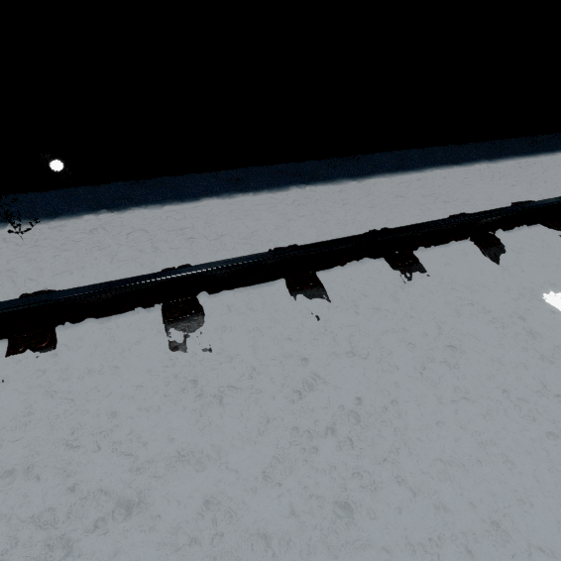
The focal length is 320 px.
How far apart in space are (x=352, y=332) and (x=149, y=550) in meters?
1.45

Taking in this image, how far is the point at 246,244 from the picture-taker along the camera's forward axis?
2.47 meters

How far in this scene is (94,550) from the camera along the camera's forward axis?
122cm

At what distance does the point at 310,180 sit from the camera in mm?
3462

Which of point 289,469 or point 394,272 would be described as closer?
point 289,469

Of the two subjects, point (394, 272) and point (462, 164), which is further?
point (462, 164)

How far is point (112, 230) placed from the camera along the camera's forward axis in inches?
99.2

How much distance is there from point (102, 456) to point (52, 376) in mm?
535

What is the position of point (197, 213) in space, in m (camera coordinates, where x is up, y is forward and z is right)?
(0.60, 2.80, -0.75)

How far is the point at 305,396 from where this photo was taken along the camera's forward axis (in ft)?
5.63

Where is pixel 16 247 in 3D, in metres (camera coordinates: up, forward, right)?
(0.25, 2.26, -1.97)

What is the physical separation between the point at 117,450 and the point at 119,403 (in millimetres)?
222

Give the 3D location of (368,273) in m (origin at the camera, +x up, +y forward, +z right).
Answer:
(0.06, 2.40, 0.65)

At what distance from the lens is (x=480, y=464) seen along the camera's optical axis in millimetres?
1575

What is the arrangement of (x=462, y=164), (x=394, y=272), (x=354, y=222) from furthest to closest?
(x=462, y=164) > (x=354, y=222) > (x=394, y=272)

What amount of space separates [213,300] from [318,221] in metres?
1.23

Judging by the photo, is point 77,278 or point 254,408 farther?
point 77,278

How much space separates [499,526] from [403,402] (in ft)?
1.92

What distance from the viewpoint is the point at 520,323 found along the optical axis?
2.21 meters

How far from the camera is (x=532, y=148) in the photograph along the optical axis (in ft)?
15.0

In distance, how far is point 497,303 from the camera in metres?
2.30

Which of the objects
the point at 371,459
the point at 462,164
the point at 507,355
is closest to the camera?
the point at 371,459

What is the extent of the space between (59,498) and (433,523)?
1576 millimetres
